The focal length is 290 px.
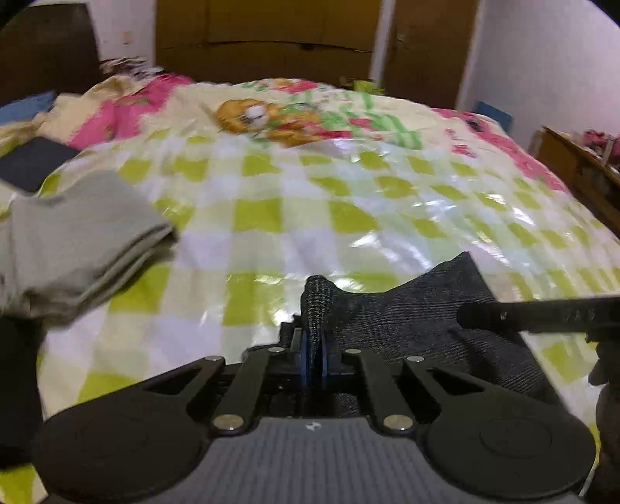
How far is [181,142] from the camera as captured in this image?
1.370 ft

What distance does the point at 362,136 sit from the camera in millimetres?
572

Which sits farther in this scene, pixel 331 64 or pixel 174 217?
pixel 331 64

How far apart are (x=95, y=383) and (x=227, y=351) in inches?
4.50

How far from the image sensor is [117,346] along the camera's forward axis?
0.190 m

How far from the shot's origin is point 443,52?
2060mm

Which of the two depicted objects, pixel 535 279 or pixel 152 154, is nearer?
pixel 535 279

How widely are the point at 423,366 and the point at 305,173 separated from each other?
1.350ft

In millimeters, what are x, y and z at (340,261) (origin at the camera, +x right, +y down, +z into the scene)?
(29, -10, 289)

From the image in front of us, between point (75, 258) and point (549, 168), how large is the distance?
197.1 cm

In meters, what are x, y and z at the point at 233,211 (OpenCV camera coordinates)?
(-0.091, -0.069, 0.326)

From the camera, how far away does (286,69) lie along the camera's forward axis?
1734mm

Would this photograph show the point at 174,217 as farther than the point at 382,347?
Yes

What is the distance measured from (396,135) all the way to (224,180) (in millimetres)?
449

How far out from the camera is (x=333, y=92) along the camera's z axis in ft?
2.884

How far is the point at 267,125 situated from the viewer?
0.598 meters

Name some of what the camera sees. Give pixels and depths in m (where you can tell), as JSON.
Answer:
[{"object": "side table", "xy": [581, 163]}, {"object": "green-and-white checked bedspread", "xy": [310, 202], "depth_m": 0.345}]

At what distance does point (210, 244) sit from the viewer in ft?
0.939
